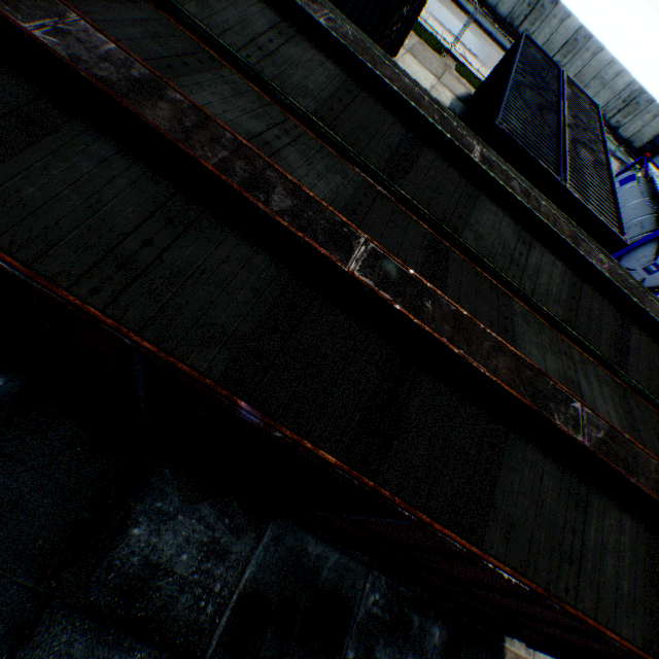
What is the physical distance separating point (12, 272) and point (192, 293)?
3.50 feet

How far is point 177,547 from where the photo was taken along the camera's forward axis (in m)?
4.65

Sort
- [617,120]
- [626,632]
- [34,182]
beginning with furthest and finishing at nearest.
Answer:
[617,120] → [626,632] → [34,182]

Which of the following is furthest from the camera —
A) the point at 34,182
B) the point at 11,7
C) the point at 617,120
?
the point at 617,120

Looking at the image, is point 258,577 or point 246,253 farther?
point 258,577

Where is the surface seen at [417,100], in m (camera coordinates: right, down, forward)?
(1.33, -3.45, 4.96)

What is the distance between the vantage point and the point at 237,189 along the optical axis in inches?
105

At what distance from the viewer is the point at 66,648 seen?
12.6 feet

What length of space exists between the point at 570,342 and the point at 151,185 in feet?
18.9

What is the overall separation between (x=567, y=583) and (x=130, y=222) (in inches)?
188

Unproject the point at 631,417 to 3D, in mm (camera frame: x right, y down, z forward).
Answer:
(4120, 1200, 4492)

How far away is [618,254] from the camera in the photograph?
47.0 ft

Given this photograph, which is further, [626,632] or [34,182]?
[626,632]

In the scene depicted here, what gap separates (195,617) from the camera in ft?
14.5

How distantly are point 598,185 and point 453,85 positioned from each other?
10.3 m

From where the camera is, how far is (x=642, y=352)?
215 inches

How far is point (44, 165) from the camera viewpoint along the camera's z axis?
7.63 ft

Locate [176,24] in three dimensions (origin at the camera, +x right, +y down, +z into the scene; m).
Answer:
(-1.74, -3.47, 3.74)

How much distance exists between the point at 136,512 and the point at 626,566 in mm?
5815

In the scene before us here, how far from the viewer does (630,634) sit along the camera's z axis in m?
3.06

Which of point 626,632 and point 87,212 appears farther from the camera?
point 626,632

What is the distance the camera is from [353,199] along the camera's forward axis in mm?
3729

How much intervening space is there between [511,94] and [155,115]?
12574 millimetres
